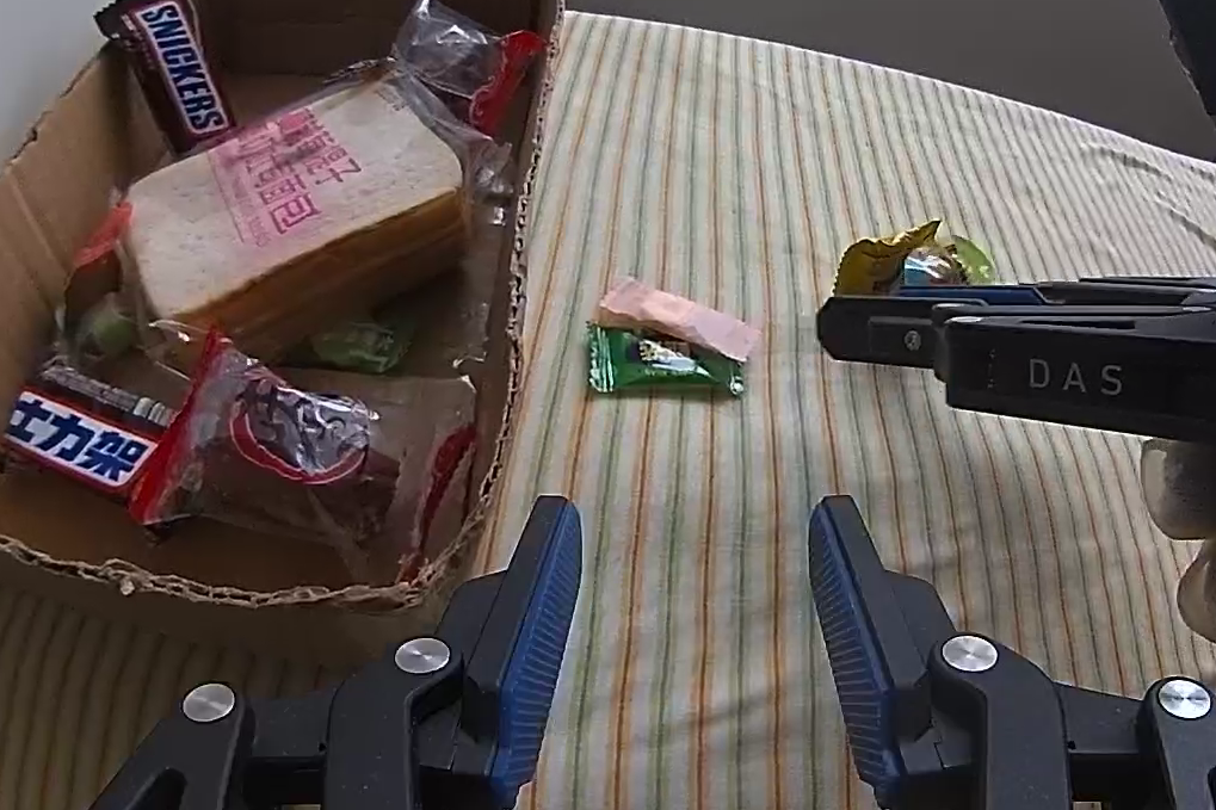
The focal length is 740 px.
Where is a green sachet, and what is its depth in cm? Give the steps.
Position in the image: (625, 359)
Edges: (588, 358), (733, 360)
Size in the image = sqrt((733 - 588)**2 + (360 - 358)**2) = 145 px
True size ~ 4.4 cm
Distance = focal length * true size / size in the image = 740 * 4.4 / 145 = 22.5 cm
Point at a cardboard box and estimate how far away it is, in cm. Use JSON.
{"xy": [281, 14], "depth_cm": 26.1}
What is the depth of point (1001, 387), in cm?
13.9
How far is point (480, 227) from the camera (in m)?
0.21
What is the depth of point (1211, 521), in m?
0.14
